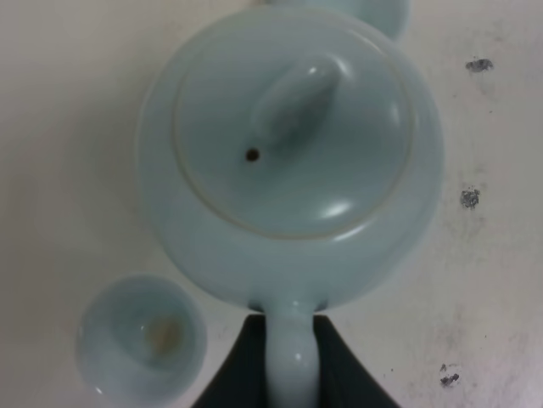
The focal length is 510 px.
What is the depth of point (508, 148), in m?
0.27
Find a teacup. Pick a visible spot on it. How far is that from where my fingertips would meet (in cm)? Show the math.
Where the fingertips would meet: pixel (290, 333), depth ~ 12.4 cm
Teacup: pixel (140, 340), depth ~ 24.8 cm
Forward = object depth - fingertip depth = 24.8 - 12.4 = 12.4 cm
Right of the fingertips ~ -6.9 cm
Down from the fingertips ~ 3.3 cm
Straight-line distance = sqrt(forward**2 + right**2 + down**2) = sqrt(12.4**2 + (-6.9)**2 + 3.3**2) = 14.6 cm
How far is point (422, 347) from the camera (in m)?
0.25
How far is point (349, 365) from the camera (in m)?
0.10
